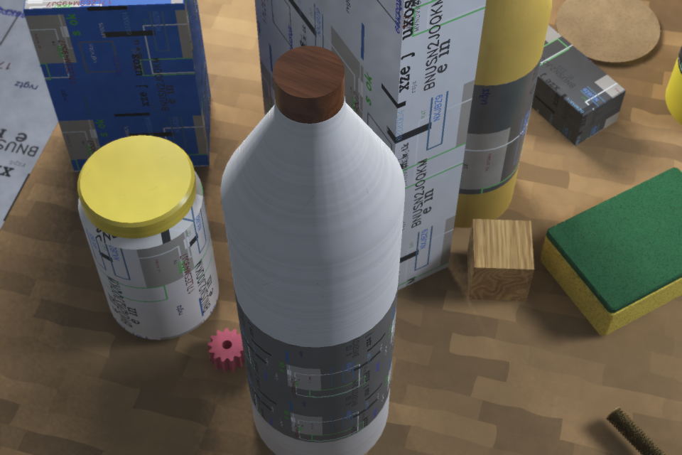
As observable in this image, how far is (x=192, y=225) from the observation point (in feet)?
2.16

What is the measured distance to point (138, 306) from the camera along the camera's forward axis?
0.70 m

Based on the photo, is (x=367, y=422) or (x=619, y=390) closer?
(x=367, y=422)

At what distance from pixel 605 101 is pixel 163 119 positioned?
1.069 feet

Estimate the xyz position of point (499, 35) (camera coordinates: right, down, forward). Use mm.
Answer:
(93, -112, 641)

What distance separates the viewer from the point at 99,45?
28.32 inches

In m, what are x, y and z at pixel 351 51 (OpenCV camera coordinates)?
(0.006, -0.101, 0.632)

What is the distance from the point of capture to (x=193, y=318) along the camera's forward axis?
28.67 inches

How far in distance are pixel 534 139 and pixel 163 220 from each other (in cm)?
33.0

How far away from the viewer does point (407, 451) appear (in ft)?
2.28

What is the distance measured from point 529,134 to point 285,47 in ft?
0.71

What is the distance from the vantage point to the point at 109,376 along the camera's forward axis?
725 mm

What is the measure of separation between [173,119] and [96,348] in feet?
0.56

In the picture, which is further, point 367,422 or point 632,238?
point 632,238

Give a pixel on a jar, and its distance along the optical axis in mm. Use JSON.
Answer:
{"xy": [149, 236], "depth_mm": 644}

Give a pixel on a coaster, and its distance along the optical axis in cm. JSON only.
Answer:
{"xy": [609, 29], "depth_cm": 90.6}

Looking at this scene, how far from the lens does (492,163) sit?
737 millimetres

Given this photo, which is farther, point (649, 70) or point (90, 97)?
point (649, 70)

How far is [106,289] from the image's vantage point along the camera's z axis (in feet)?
2.33
